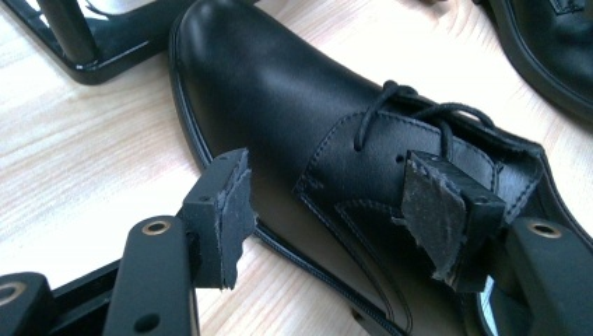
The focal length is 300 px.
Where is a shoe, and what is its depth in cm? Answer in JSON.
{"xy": [330, 129], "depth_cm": 13.3}
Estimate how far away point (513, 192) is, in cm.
10.7
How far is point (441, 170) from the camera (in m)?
0.084
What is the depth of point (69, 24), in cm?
15.3
